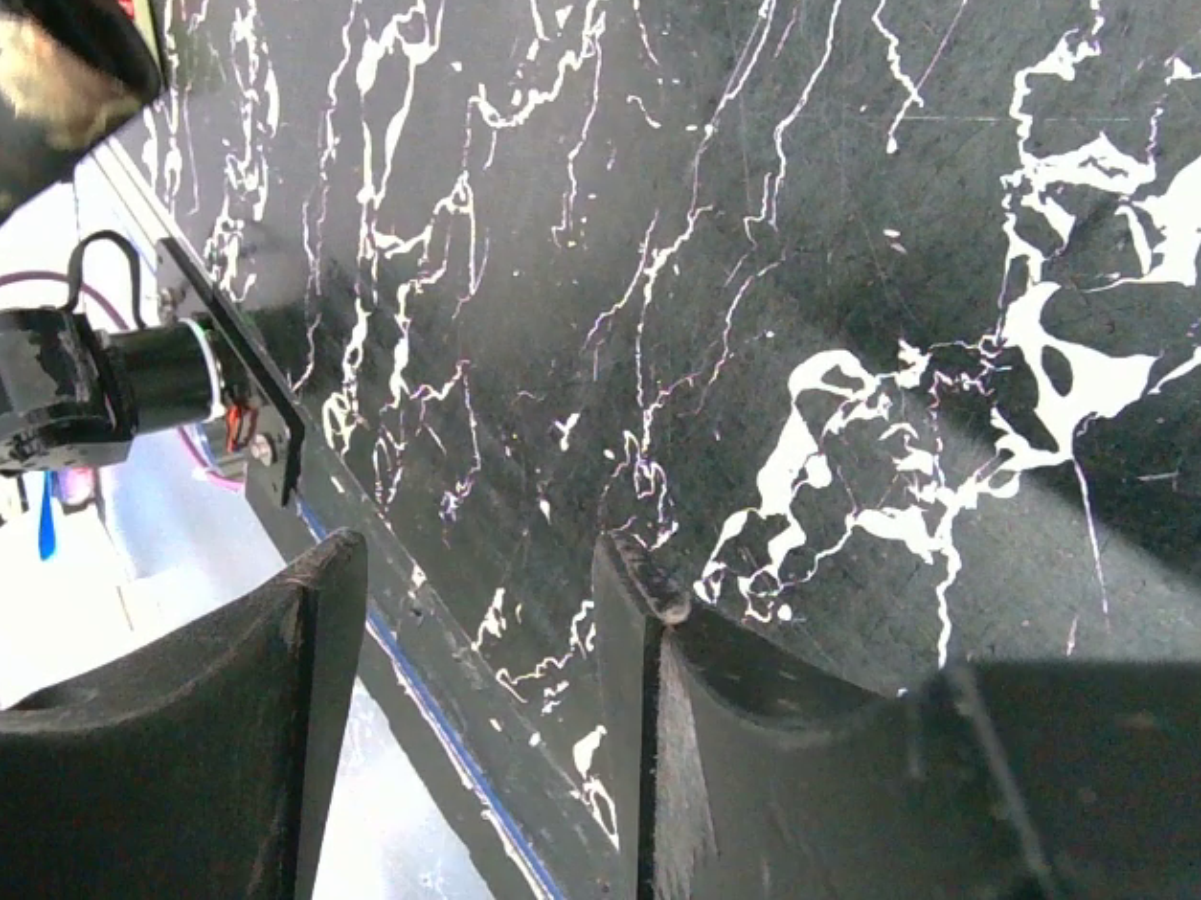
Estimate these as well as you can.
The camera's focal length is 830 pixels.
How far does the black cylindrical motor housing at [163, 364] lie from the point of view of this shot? Its depth is about 0.477 metres.
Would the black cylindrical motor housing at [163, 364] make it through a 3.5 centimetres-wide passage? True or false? False
